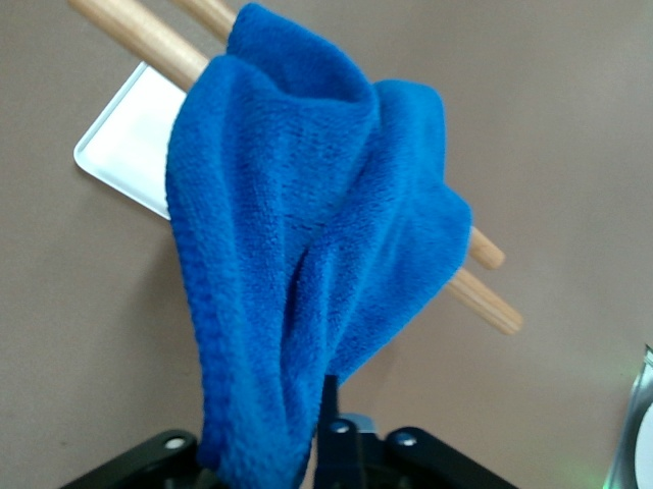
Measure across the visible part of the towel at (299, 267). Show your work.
True size ≈ 10.2 cm
Edges: (166, 183), (399, 331)
Apparent size = √((399 - 166)² + (331 - 183)²) = 276 px
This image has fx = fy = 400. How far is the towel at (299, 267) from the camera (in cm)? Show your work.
Depth = focal length · true size / apparent size = 400 · 10.2 / 276 = 14.8 cm
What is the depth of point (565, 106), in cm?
44.4
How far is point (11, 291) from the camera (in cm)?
22.0
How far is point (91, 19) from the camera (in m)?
0.128
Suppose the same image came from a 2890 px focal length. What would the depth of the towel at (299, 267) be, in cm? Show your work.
Depth = focal length · true size / apparent size = 2890 · 10.2 / 276 = 106.8 cm
